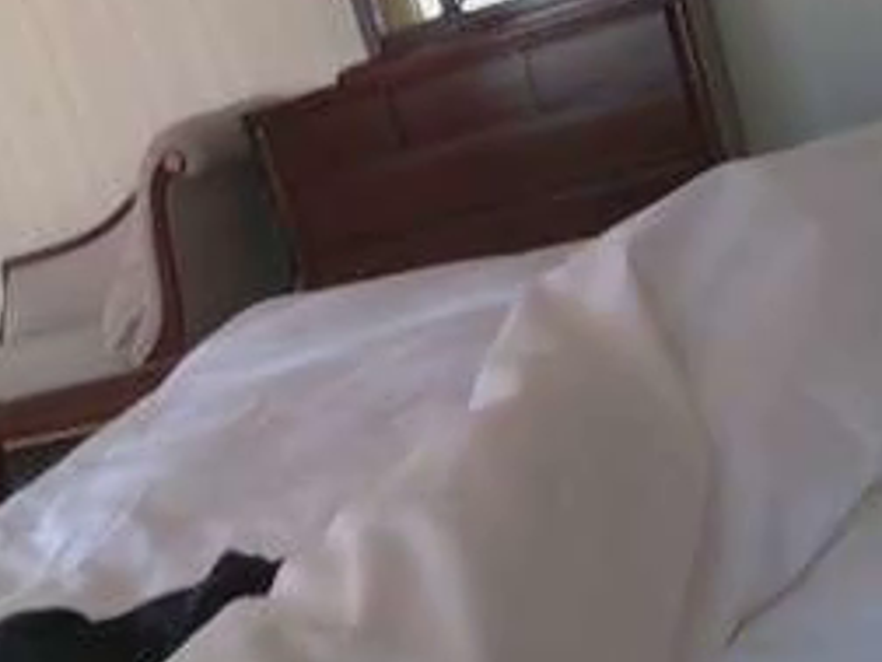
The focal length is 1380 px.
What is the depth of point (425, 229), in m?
3.42
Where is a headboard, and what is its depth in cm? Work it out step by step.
Location: (512, 134)
Endpoints: (279, 202), (724, 77)
Span in pixels = √((724 - 279)² + (202 - 77)²) = 462 px
Actual span ≈ 114.3 cm
Distance = focal length · actual span / span in pixels = 1380 · 114.3 / 462 = 341.4 cm
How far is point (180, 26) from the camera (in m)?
3.92
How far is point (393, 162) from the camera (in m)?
3.39
